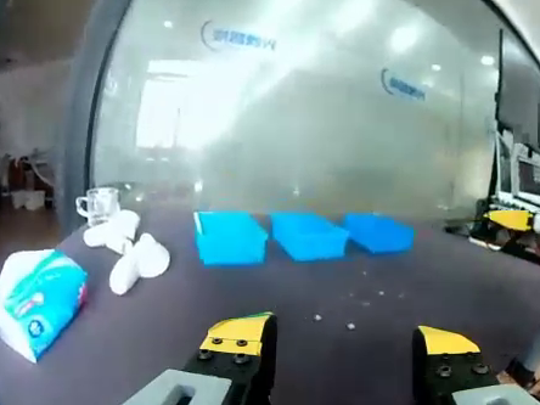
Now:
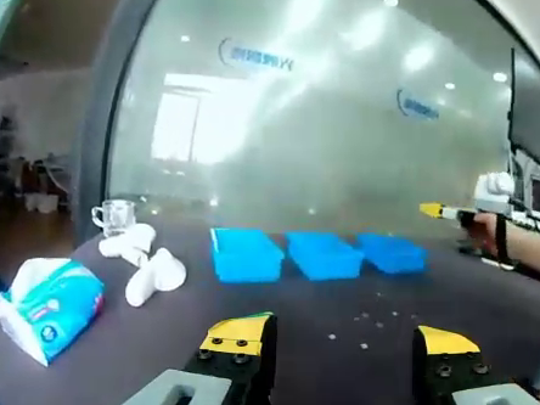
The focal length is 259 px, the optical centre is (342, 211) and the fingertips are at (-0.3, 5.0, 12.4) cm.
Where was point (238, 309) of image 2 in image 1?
[226, 295]
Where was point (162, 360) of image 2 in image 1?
[152, 350]
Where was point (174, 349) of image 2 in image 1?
[162, 338]
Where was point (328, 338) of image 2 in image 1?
[314, 319]
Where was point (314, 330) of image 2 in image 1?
[299, 311]
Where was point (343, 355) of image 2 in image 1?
[333, 340]
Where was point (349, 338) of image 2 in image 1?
[335, 319]
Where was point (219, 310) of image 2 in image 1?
[205, 296]
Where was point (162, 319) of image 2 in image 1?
[147, 307]
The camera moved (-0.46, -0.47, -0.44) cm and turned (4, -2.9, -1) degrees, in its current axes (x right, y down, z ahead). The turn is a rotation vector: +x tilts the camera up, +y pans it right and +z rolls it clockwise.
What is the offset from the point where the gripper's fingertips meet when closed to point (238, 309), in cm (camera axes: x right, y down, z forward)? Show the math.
In image 1: (226, 295)
Lens distortion: too large to triangulate
Depth ≈ 32.2 cm
Right of the camera ≈ -14.5 cm
Down from the camera ≈ 13.7 cm
From the fingertips = (right, down, depth) - fingertips = (-14.5, 13.7, 32.2) - (-0.3, 5.0, 12.4) = (-14.2, 8.7, 19.8) cm
If I closed now, would that point be between the fingertips? no
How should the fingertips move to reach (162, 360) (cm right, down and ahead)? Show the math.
In image 1: (152, 350)
Lens distortion: too large to triangulate
Depth ≈ 17.7 cm
Right of the camera ≈ -17.9 cm
Down from the camera ≈ 14.8 cm
From the fingertips = (right, down, depth) - fingertips = (-17.9, 14.8, 17.7) - (-0.3, 5.0, 12.4) = (-17.6, 9.8, 5.3) cm
If I closed now, would that point be between the fingertips? no
